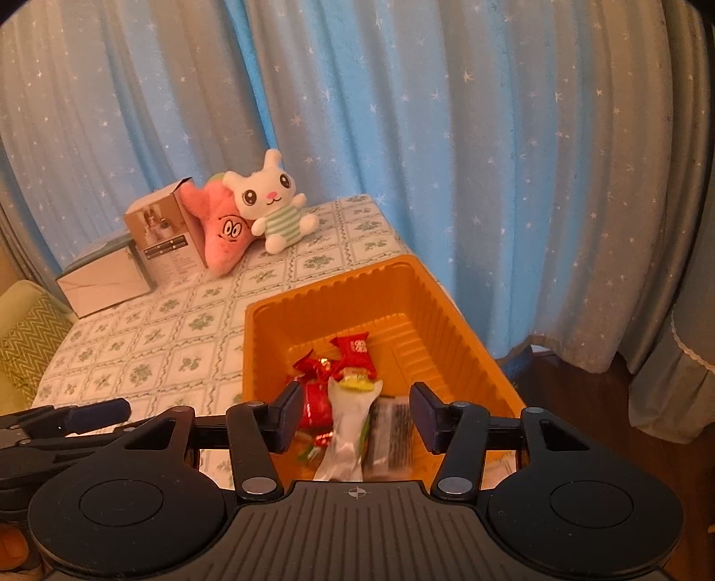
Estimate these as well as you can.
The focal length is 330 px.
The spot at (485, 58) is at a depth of 53.9 centimeters.
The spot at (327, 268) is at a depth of 53.9 centimeters.
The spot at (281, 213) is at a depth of 59.7 centimeters.
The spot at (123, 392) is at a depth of 41.5 centimeters.
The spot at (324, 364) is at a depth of 35.9 centimeters.
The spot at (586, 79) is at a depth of 53.3 centimeters.
